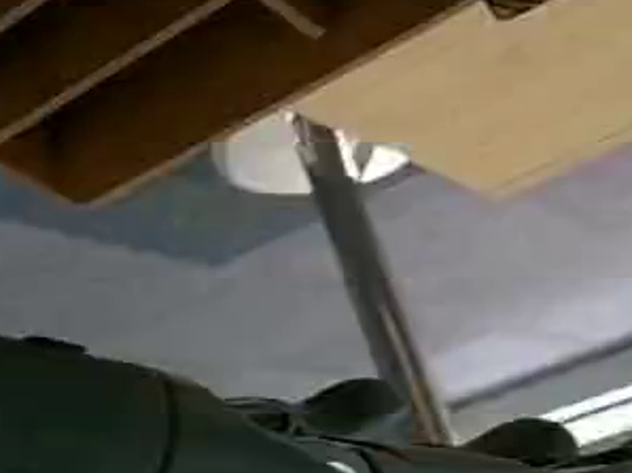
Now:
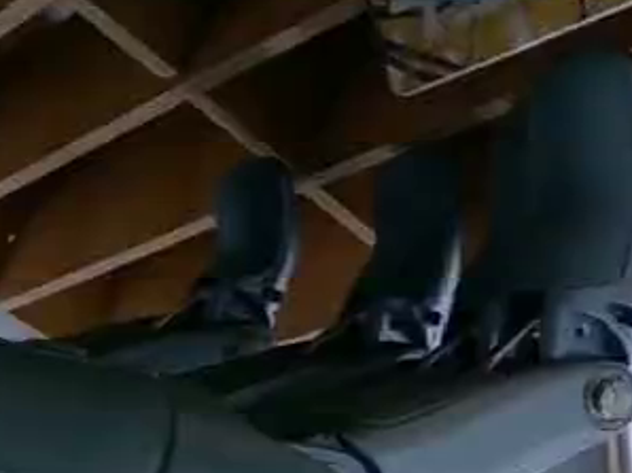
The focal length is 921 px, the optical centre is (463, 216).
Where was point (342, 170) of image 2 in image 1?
out of view
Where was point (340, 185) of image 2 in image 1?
out of view
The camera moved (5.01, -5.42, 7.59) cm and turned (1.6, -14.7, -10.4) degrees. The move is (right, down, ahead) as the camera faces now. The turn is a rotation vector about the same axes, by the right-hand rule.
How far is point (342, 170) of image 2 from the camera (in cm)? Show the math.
In image 1: out of view, so can't triangulate
Depth ≈ 17.1 cm
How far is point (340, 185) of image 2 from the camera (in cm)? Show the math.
In image 1: out of view, so can't triangulate
Depth ≈ 18.6 cm
